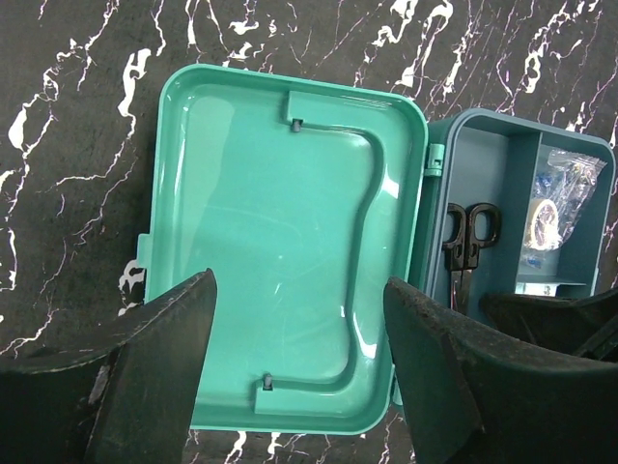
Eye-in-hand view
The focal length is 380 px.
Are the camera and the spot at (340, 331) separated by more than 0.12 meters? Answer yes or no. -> yes
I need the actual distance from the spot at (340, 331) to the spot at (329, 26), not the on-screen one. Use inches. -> That's roughly 9.9 inches.
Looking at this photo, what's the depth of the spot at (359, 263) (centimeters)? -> Somewhere near 24.5 centimeters.
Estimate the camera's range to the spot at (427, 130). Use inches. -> Depth: 9.0 inches.
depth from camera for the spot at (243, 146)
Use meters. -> It's roughly 0.232 meters from the lens.
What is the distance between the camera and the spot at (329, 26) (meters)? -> The camera is 0.321 meters from the spot at (329, 26).
